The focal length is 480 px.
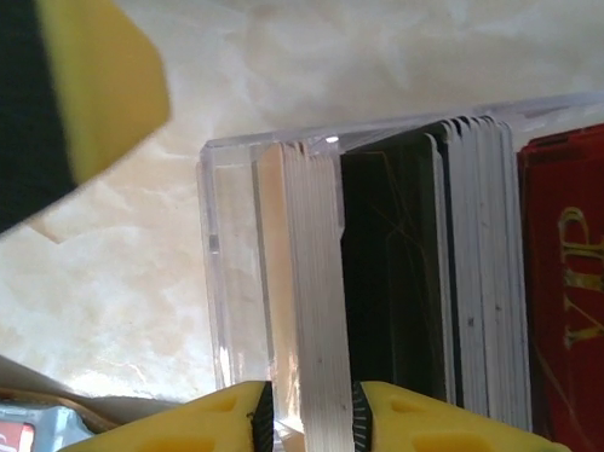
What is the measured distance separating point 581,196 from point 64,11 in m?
0.093

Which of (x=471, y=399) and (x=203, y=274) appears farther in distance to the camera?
(x=203, y=274)

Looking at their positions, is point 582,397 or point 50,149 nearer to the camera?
point 50,149

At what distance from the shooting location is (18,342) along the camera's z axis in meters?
0.181

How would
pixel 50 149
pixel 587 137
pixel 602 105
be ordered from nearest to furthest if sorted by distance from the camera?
pixel 50 149 < pixel 587 137 < pixel 602 105

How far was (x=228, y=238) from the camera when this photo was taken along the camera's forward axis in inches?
6.57

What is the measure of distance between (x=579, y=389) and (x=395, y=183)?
56 millimetres

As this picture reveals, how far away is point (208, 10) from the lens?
163mm

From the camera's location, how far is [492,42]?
5.94 inches

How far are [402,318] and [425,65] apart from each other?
89 mm

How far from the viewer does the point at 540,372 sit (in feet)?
0.332

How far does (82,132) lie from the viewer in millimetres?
69

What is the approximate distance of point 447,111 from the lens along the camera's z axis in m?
0.153

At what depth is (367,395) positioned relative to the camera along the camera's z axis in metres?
0.082

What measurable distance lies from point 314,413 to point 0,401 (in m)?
0.131

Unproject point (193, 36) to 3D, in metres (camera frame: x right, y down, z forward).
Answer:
(-0.038, -0.066, 0.165)

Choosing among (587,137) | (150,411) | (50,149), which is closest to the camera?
(50,149)

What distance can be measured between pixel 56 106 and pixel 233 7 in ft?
0.371

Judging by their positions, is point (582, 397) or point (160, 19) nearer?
point (582, 397)

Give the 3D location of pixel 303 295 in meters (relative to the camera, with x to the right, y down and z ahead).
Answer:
(0.000, 0.015, 0.106)

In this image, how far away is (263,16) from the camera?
0.161 meters

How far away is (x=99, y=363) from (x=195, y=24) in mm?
127

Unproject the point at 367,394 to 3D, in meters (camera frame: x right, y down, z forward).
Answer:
(0.011, 0.030, 0.083)
